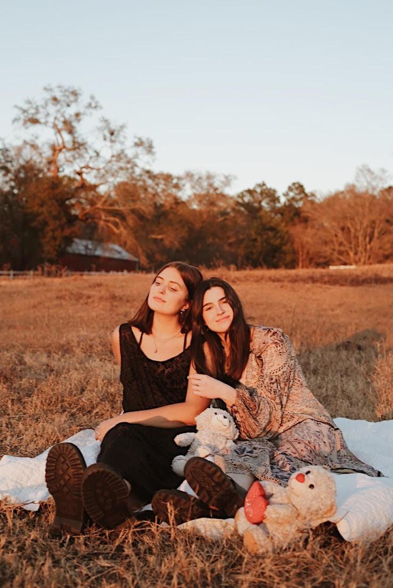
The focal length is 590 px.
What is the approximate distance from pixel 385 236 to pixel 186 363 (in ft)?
125

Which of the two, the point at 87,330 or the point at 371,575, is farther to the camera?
the point at 87,330

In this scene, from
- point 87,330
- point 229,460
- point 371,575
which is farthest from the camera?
point 87,330

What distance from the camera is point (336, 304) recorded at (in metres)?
14.1

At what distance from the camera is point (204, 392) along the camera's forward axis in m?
3.53

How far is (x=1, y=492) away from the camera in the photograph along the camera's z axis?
3.48 m

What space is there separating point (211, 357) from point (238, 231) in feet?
144

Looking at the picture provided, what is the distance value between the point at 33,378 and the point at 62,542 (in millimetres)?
3670

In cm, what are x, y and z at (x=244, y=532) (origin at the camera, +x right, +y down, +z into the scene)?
(22, 109, 268)

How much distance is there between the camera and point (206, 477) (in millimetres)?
2732

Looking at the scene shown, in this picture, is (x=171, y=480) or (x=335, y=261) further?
(x=335, y=261)

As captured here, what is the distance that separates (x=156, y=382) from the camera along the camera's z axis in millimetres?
4016

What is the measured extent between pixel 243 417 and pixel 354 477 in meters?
0.72

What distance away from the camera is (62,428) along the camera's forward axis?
4855 mm

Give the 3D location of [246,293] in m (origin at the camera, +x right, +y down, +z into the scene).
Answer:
(1.38, -0.02, 16.19)

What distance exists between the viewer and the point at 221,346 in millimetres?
3930

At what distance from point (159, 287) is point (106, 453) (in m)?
1.23

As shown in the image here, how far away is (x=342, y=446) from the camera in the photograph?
146 inches

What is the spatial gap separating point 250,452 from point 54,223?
3226 cm

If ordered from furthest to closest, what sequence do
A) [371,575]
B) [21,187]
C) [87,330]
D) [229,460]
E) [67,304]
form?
1. [21,187]
2. [67,304]
3. [87,330]
4. [229,460]
5. [371,575]

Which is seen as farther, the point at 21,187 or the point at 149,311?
the point at 21,187

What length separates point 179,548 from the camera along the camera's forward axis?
260cm

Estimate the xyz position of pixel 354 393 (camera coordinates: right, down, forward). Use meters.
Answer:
(1.64, 1.04, 6.12)
